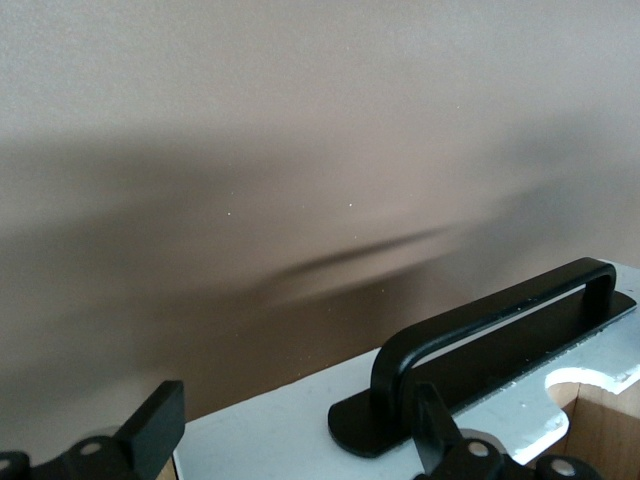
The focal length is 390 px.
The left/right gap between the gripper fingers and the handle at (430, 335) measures 0.055 m right.
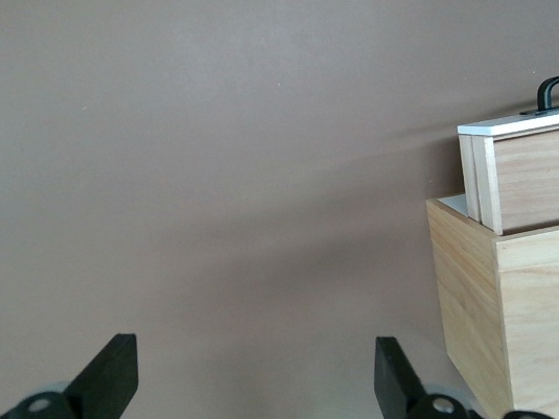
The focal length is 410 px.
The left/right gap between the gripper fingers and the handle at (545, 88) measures 0.277 m right.
